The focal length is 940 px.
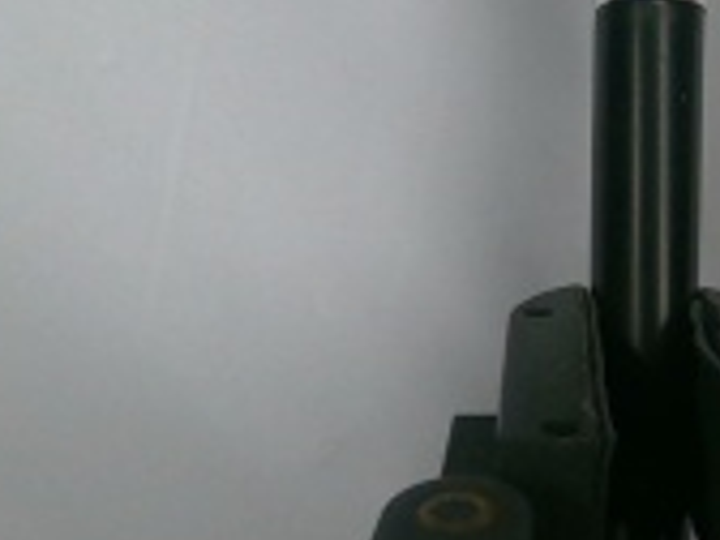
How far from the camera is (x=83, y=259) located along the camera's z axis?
0.13 m

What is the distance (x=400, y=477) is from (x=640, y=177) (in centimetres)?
6.0

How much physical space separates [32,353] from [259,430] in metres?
0.03

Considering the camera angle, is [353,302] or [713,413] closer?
[713,413]

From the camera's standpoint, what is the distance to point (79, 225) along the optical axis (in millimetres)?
134

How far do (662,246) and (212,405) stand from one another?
2.72 inches

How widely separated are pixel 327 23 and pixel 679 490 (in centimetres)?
7.8

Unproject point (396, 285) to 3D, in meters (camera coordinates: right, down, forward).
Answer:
(0.005, 0.002, 0.128)

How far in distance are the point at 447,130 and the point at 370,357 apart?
32 millimetres

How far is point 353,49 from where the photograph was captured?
0.427 feet

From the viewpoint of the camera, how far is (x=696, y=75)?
84 mm

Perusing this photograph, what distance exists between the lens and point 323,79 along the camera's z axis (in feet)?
0.43

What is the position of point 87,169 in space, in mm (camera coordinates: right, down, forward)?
(-34, -13, 134)

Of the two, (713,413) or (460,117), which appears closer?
(713,413)

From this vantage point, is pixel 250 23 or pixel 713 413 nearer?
pixel 713 413

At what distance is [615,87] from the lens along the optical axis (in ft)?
0.28

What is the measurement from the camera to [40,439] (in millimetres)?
133

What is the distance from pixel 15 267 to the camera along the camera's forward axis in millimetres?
135

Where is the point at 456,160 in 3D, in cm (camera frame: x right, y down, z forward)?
(1.3, -1.5, 12.8)

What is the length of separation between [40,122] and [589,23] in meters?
0.07

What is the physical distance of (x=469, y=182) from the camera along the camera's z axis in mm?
127
